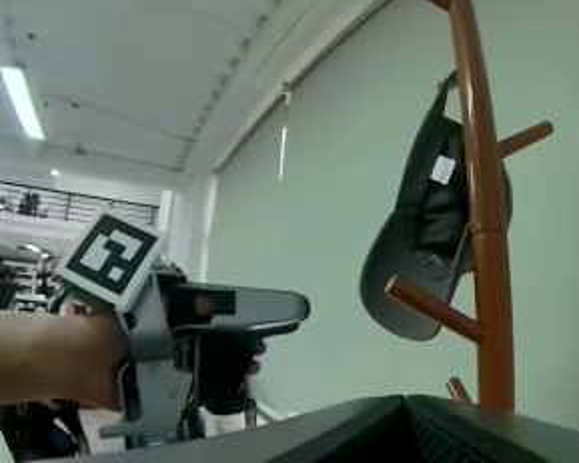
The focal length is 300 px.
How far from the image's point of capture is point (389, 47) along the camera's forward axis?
3.831ft

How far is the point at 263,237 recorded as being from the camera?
1989 mm

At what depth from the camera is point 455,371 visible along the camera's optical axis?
2.263ft

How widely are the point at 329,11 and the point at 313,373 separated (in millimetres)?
1817

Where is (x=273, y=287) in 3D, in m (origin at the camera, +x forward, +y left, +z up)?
(1.764, 0.096, -0.313)

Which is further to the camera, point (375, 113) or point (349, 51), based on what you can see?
point (349, 51)

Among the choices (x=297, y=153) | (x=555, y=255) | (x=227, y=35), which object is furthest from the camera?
(x=227, y=35)

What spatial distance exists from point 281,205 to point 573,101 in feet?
4.999

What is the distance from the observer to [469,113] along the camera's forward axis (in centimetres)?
25.1

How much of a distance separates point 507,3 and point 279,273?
1599 millimetres

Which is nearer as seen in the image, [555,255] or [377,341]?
[555,255]

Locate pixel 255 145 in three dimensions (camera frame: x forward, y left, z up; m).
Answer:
(2.478, 0.286, 0.673)

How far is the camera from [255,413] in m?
1.747

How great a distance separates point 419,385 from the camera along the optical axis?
79.2cm

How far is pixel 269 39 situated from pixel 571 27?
1.808 metres

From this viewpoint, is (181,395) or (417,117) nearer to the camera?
(181,395)

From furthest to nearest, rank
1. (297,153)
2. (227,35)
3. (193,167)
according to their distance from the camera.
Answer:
(193,167) → (227,35) → (297,153)

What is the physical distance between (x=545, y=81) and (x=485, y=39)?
296mm

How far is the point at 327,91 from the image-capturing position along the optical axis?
1.575 metres

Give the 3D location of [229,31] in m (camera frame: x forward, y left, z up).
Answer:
(2.027, 0.503, 1.367)

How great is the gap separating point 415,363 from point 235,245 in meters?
1.871

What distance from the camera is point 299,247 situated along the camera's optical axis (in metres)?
1.547

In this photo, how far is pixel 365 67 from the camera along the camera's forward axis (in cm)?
129.9
